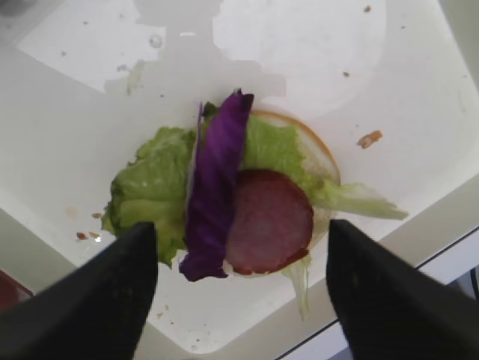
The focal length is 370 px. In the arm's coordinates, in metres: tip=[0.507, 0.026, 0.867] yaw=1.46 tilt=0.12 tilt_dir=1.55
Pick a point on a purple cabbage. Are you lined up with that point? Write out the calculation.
Purple cabbage: pixel (218, 154)
Where the gripper would land: (229, 192)
Gap right in the picture ≈ -0.004 m
Gap up in the picture ≈ 0.017 m
Picture right, in the arm's axes = (cos(yaw), sin(yaw)) = (cos(1.46), sin(1.46)) = (0.111, 0.994)
Picture up, in the arm's axes = (-sin(yaw), cos(yaw)) = (-0.994, 0.111)
Move = gap right * picture right + gap up * picture up = -0.004 * (0.111, 0.994) + 0.017 * (-0.994, 0.111) = (-0.017, -0.002) m
New position = tip + move = (0.507, 0.026) + (-0.017, -0.002) = (0.490, 0.024) m
Distance to move = sqrt((-0.017)^2 + (-0.002)^2) = 0.017 m
Lined up (within 0.02 m)? 0.017 < 0.02, so yes
